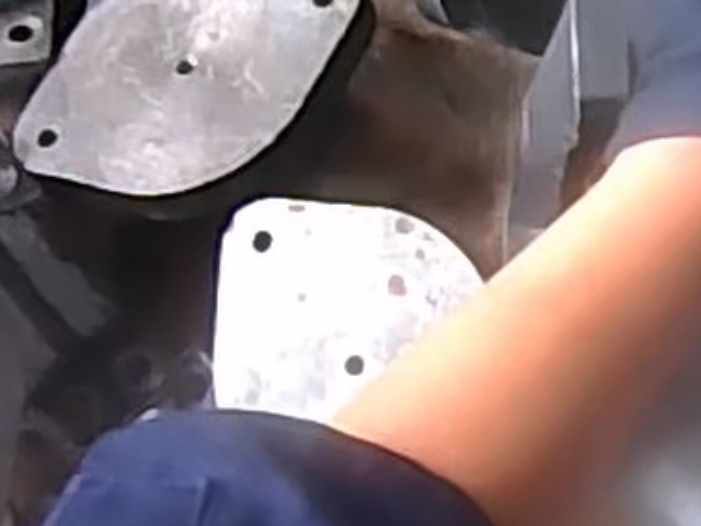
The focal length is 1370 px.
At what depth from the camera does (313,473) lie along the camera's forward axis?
1.024 feet

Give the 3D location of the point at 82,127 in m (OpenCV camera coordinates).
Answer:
(-0.119, -0.061, 0.633)

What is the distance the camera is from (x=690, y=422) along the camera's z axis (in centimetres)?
57.9

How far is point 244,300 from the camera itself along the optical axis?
23.74 inches

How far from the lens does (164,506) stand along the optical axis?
30.2 centimetres

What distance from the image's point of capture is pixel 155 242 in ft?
2.073

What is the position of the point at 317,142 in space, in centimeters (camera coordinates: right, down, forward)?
(-1.6, -6.0, 68.0)

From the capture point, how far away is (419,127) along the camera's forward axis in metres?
0.677

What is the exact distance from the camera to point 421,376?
0.359 meters

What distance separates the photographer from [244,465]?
314 millimetres

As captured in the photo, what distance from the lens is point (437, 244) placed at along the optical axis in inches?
22.25
